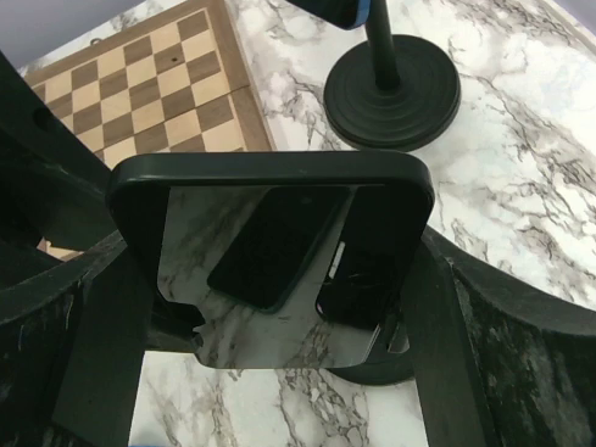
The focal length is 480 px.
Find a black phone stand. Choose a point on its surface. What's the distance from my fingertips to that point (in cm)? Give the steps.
Where the fingertips would meet: pixel (280, 224), depth ≈ 14.9 cm
Black phone stand: pixel (393, 88), depth ≈ 38.5 cm
Ahead = object depth - fingertip depth = 38.5 - 14.9 = 23.6 cm
Right of the fingertips ≈ 8.0 cm
Down from the fingertips ≈ -7.8 cm
Straight-line distance = sqrt(ahead^2 + right^2 + down^2) = sqrt(23.6^2 + 8.0^2 + (-7.8)^2) = 26.1 cm
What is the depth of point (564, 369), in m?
0.05
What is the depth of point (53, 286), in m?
0.09
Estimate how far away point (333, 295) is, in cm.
13.4
